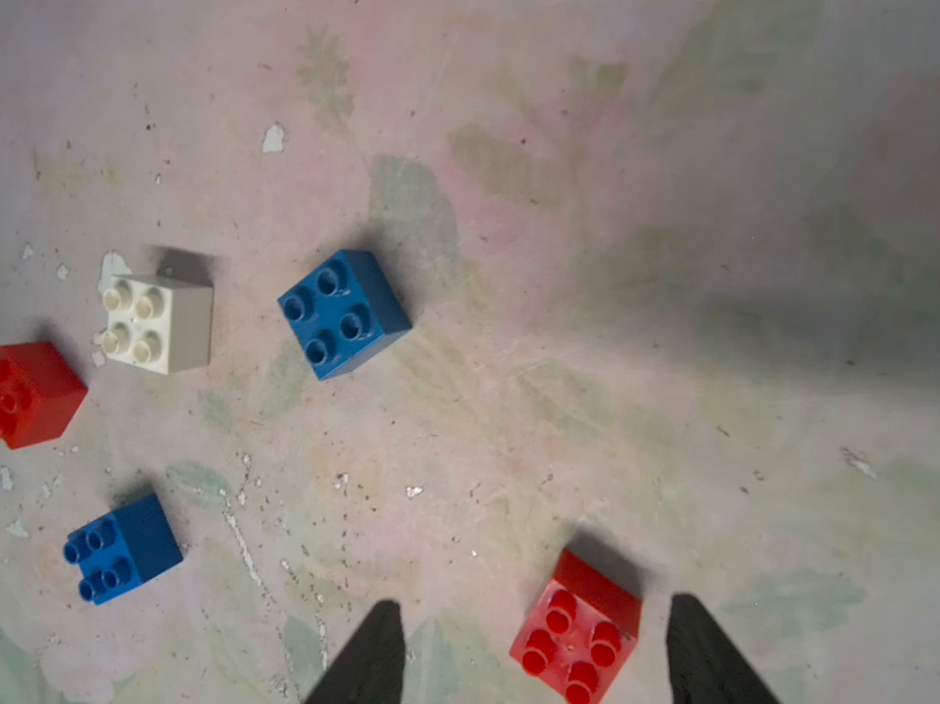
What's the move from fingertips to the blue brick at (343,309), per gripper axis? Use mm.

In gripper coordinates, the offset from the fingertips to the blue brick at (343,309) is 62mm to the left, 9mm up and 99mm forward.

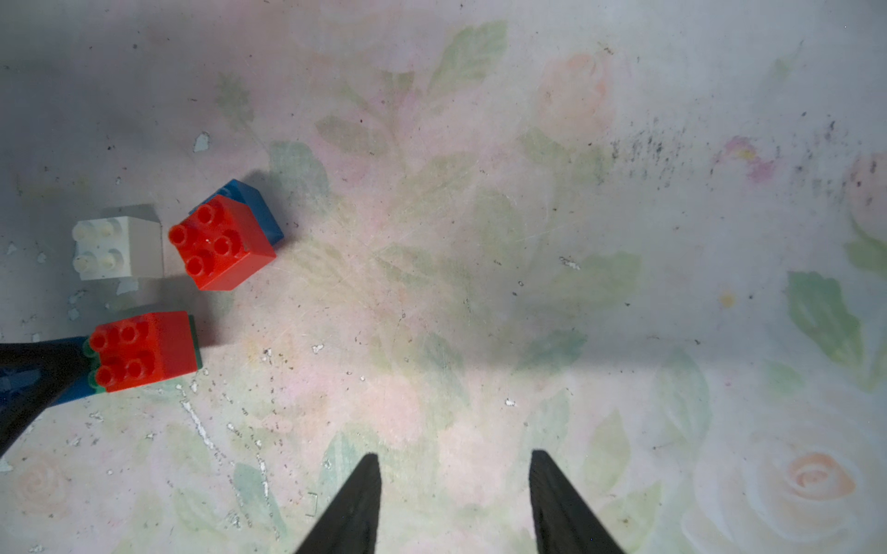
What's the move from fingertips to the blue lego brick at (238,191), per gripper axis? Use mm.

In gripper coordinates, the offset from the fingertips to the blue lego brick at (238,191) is 114mm to the left, 54mm up and 109mm forward.

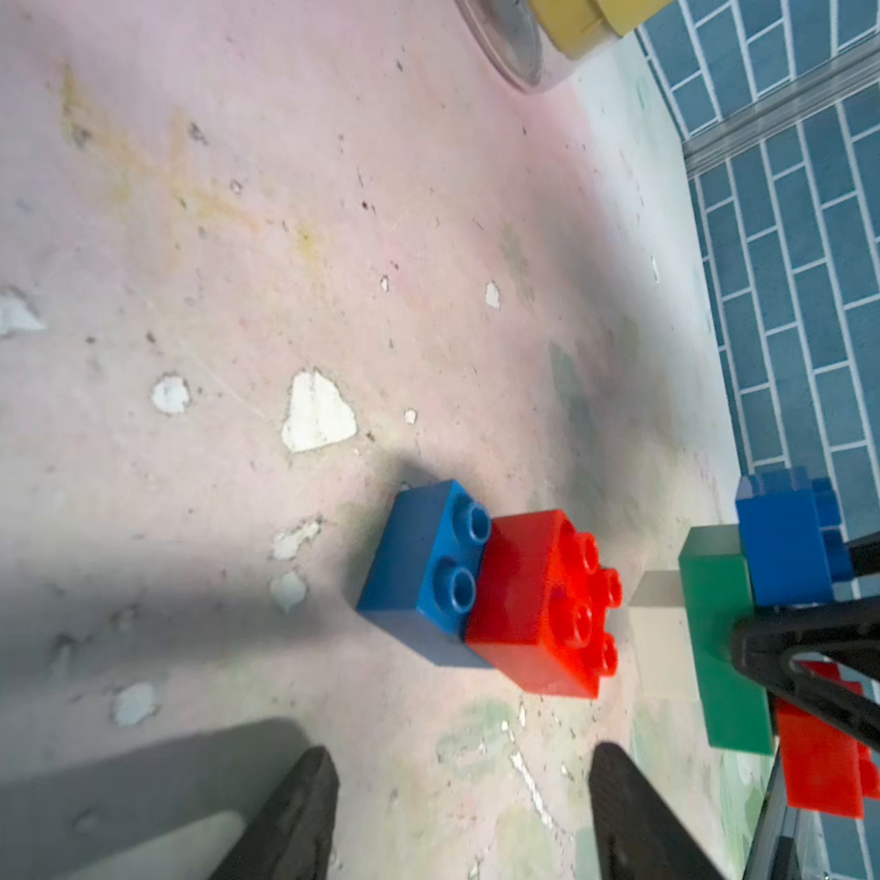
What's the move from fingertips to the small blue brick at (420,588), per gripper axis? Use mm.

In gripper coordinates, the offset from the fingertips to the small blue brick at (420,588) is 9mm to the left, 22mm up and 18mm forward.

